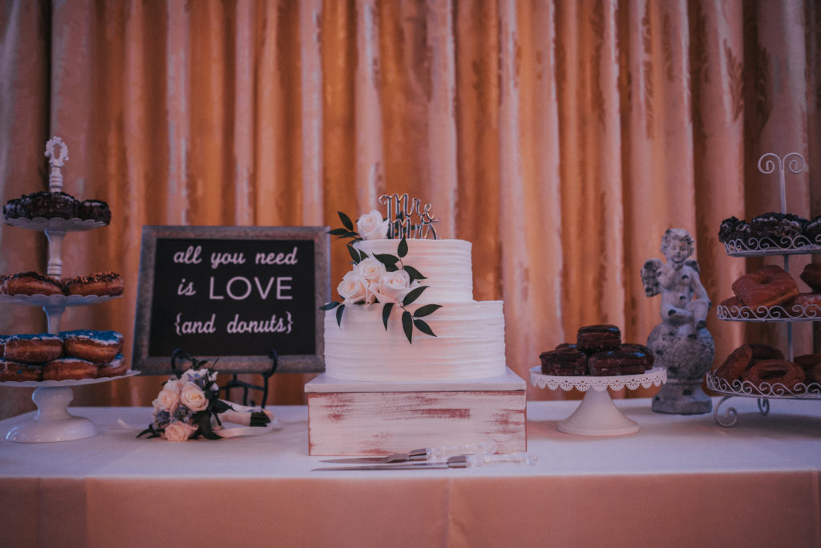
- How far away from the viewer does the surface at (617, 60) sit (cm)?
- Looks like 155.3 cm.
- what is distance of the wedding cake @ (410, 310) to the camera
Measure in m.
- Maybe 0.979 m.
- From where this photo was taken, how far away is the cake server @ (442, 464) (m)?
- Close to 0.895 m.
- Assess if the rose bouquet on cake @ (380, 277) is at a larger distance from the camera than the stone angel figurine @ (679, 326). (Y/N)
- N
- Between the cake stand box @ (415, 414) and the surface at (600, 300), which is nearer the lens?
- It looks like the cake stand box @ (415, 414) is nearer.
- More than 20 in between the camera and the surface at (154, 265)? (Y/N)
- Y
